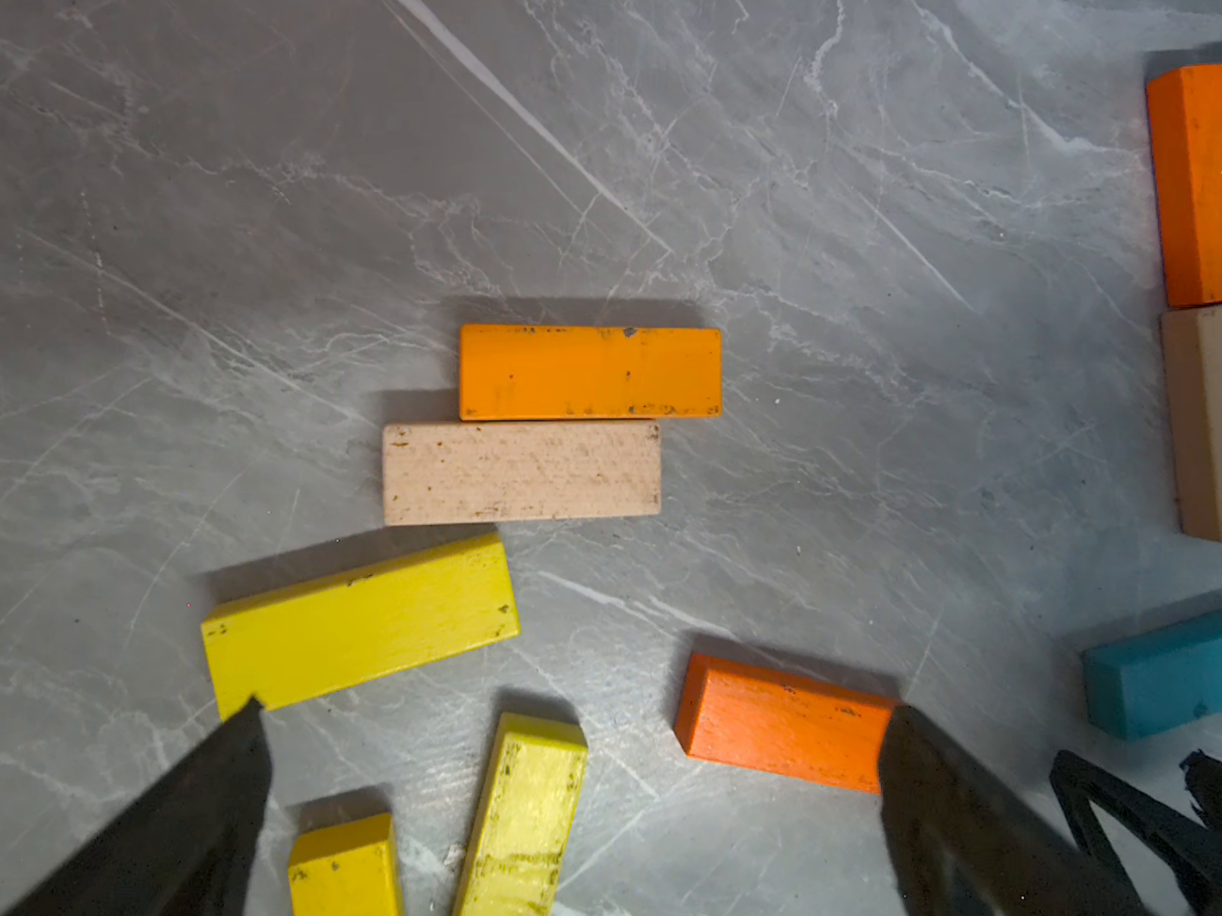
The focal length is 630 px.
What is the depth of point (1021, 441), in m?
0.25
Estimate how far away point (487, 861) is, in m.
0.20
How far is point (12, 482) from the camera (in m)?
0.18
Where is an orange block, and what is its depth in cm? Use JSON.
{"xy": [760, 718], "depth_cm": 21.6}
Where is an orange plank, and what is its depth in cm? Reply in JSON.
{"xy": [534, 369], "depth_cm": 20.1}
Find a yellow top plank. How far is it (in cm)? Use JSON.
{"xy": [332, 633], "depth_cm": 19.0}
